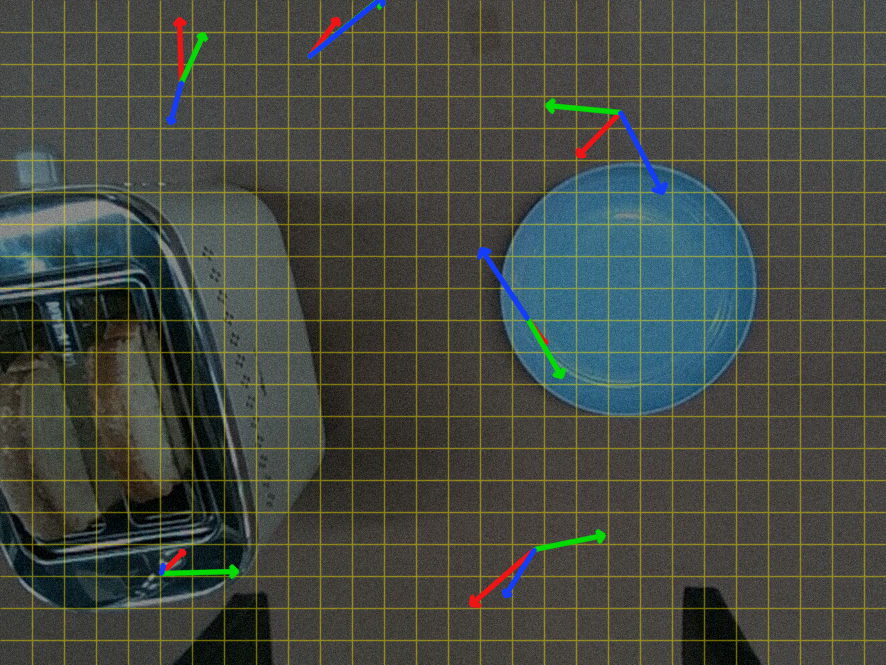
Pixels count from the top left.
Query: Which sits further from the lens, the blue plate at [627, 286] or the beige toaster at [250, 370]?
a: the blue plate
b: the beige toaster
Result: a
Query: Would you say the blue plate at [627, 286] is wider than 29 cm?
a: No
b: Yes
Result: a
